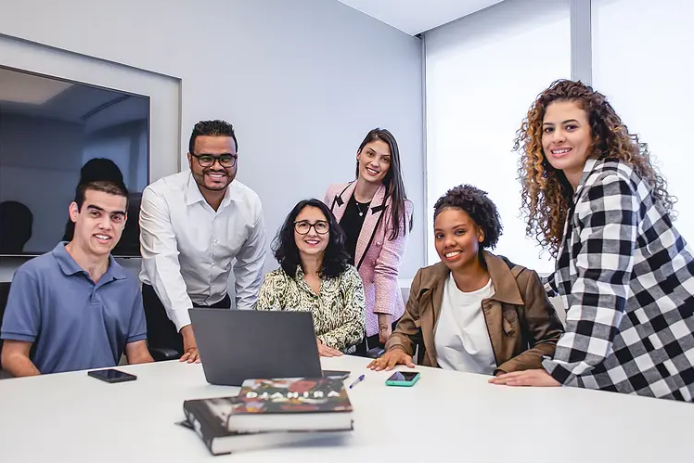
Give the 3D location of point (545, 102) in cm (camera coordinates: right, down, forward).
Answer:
(58, -38, 161)

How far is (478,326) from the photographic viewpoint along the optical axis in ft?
5.75

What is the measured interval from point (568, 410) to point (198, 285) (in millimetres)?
1749

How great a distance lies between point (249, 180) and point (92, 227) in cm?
140

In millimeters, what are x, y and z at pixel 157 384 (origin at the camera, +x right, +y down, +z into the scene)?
(-462, 373, 1347)

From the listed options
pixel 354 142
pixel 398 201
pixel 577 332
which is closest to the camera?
pixel 577 332

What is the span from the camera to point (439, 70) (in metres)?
4.38

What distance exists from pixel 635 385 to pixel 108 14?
2.60 meters

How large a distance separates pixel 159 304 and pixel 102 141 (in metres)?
0.84

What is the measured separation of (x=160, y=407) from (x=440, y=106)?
12.1 feet

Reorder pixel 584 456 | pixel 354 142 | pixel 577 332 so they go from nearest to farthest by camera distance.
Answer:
1. pixel 584 456
2. pixel 577 332
3. pixel 354 142

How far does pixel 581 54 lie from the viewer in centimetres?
347

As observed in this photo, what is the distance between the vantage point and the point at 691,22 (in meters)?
3.05

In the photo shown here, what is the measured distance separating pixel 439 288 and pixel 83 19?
200 cm

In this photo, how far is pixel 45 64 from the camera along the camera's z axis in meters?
2.42

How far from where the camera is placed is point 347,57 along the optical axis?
12.6 ft

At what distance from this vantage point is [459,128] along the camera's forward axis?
4226mm

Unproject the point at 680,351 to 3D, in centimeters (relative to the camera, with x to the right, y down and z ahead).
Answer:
(82, 29, 135)

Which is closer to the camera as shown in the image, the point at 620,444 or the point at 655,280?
the point at 620,444

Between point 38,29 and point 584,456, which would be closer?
point 584,456

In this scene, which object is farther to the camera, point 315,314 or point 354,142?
point 354,142

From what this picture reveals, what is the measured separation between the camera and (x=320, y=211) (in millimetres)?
2166

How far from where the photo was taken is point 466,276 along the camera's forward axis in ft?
6.07
